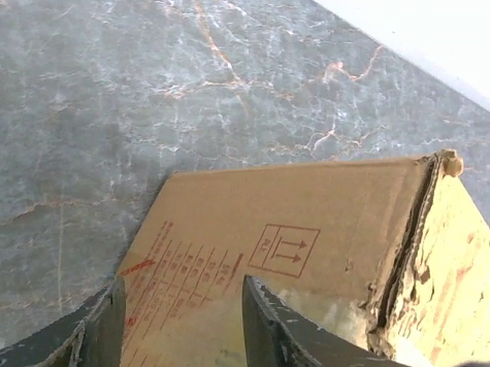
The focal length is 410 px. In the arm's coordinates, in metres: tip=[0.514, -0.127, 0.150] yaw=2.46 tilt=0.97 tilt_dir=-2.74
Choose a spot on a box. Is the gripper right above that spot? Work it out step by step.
Box: at (381, 249)
Spot straight below the gripper: (68, 258)
Offset right in the image ≈ 0.050 m
Offset up in the image ≈ 0.015 m
Image right, in the arm's axes = (cos(yaw), sin(yaw)) = (cos(2.46), sin(2.46)) = (-0.777, 0.630)
Image up, in the arm's axes = (-sin(yaw), cos(yaw)) = (-0.630, -0.777)
Move = offset right * image right + offset up * image up = 0.050 * (-0.777, 0.630) + 0.015 * (-0.630, -0.777) = (-0.048, 0.020) m
Goal = tip + move = (0.514, -0.127) + (-0.048, 0.020) = (0.466, -0.107) m
Length of the move = sqrt((-0.048)^2 + 0.020^2) = 0.052 m
Lined up (within 0.02 m)? 0.052 >= 0.02, so no
